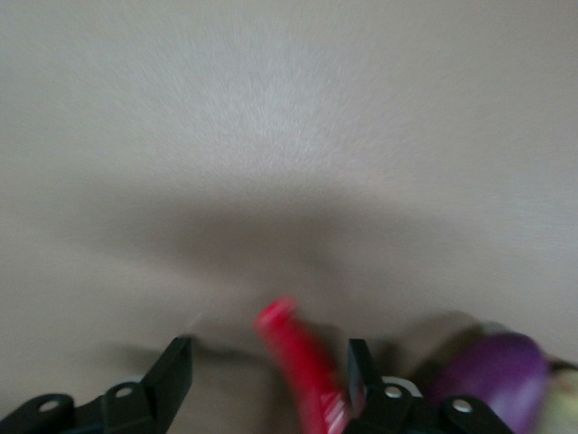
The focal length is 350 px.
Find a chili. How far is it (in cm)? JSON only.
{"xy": [302, 366], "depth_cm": 13.6}
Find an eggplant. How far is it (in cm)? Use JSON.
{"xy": [492, 380], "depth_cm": 13.4}
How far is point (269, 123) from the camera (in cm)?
13.7
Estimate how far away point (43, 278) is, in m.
0.141
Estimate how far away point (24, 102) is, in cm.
13.1
